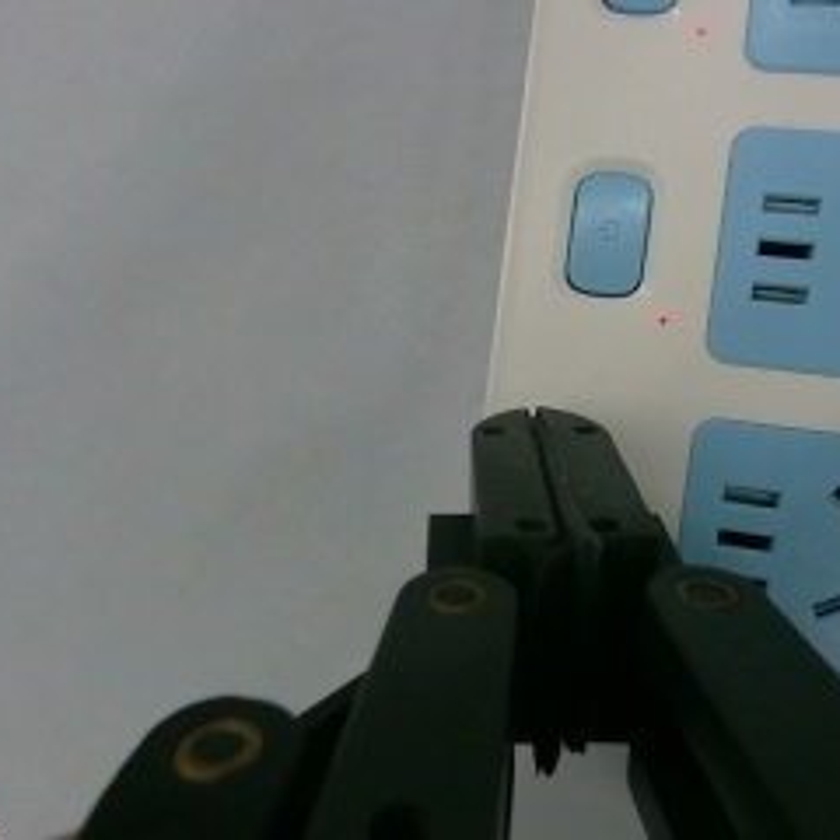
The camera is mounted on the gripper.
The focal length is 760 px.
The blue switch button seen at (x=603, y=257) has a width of 1.1 cm.
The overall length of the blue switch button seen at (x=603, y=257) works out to 1.9 cm.
